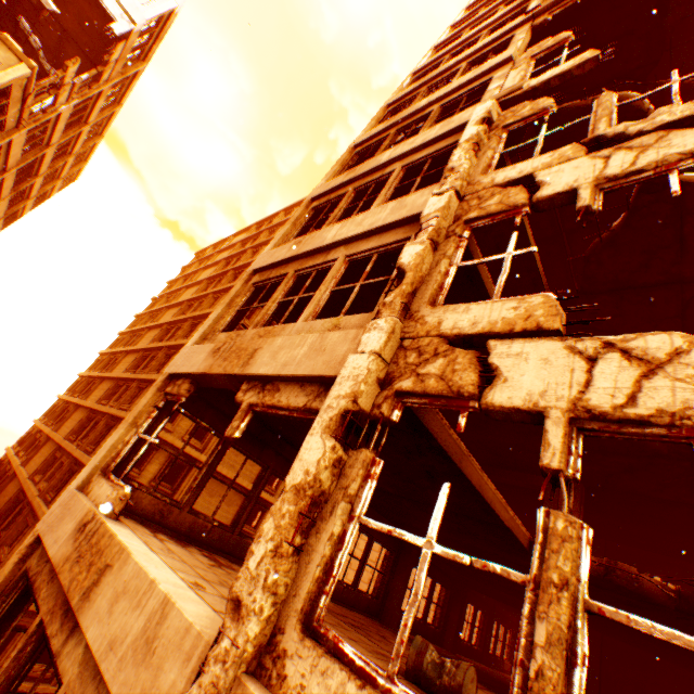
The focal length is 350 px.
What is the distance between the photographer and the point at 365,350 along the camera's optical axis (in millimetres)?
3559

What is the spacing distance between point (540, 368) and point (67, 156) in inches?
1400

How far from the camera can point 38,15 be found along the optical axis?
1448cm

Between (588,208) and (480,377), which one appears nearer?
(480,377)

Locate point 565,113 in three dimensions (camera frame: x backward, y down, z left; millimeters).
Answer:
(-8078, -5440, -5087)

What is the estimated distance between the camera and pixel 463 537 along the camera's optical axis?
8.77m

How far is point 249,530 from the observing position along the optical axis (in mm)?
25766

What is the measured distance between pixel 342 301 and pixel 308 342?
12.6 ft

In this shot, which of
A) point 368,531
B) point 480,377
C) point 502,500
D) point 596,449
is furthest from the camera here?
point 368,531

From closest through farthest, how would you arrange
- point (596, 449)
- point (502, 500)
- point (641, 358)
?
point (641, 358), point (502, 500), point (596, 449)

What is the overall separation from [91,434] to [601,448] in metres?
27.6

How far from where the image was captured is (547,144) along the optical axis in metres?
8.80

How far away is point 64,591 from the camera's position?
13.4 ft

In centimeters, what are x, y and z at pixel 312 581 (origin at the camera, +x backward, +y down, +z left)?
(-246, 167, 24)

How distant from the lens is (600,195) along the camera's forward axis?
3.58 meters

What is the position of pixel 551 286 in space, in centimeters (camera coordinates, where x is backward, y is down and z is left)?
(-1248, -216, -735)

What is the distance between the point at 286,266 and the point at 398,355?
457cm

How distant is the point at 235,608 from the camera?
2.52 metres

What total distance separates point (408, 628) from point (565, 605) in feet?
2.91

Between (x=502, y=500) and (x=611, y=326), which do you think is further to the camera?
(x=611, y=326)

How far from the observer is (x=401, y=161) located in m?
7.71

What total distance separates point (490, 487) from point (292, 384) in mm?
4024

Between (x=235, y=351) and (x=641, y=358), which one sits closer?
(x=641, y=358)
